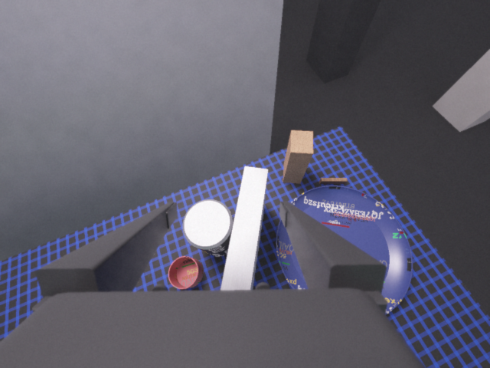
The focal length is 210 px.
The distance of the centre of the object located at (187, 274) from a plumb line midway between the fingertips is 109 millimetres.
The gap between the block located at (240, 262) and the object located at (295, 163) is 63 millimetres.
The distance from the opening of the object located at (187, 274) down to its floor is 35 millimetres.
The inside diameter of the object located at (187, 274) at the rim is 47 millimetres.
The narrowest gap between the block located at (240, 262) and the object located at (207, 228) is 8 millimetres.
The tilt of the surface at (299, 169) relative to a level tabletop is 90 degrees.
